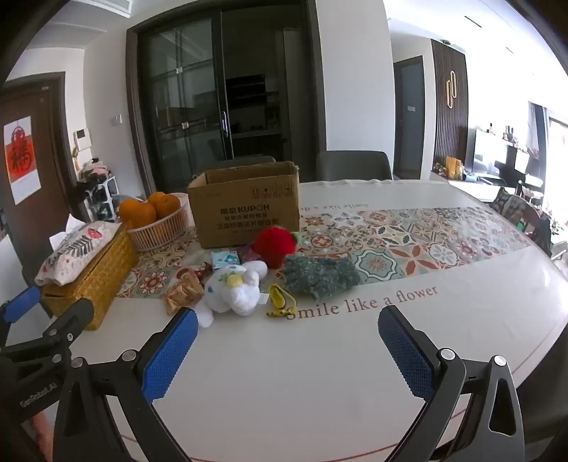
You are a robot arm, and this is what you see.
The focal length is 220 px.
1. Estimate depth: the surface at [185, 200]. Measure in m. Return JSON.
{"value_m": 0.628}
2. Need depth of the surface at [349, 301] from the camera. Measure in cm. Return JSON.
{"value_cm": 33.3}
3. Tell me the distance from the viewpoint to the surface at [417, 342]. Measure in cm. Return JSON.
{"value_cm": 6.9}
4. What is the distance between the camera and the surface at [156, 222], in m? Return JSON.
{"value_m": 0.473}
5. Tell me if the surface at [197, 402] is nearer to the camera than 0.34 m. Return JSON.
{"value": true}
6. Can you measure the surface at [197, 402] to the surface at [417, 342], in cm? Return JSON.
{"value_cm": 26.4}
